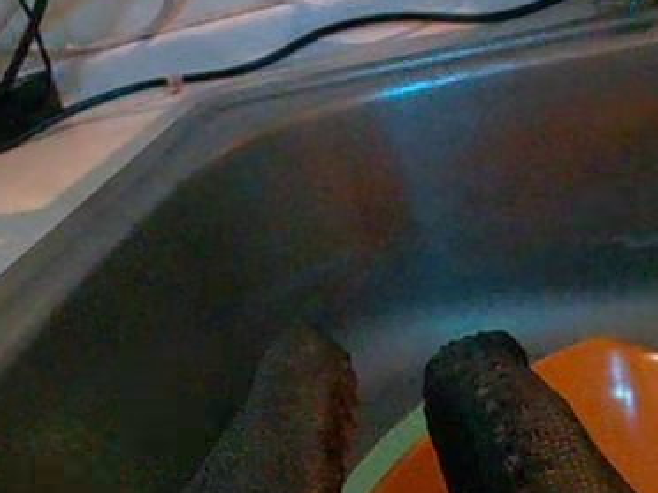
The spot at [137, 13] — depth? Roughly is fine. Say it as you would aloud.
fifty-one centimetres
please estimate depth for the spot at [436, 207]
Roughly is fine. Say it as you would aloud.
forty-one centimetres
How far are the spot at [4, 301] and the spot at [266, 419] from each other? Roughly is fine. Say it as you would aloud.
twenty-two centimetres
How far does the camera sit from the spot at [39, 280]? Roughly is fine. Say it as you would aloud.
twenty-seven centimetres
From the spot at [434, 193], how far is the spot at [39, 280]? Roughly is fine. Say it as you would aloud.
twenty-two centimetres
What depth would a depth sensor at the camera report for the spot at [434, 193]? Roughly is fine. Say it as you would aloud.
forty centimetres
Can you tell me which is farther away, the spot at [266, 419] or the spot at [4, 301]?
the spot at [4, 301]
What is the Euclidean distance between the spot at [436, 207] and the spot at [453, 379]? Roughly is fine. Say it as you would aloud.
thirty-two centimetres
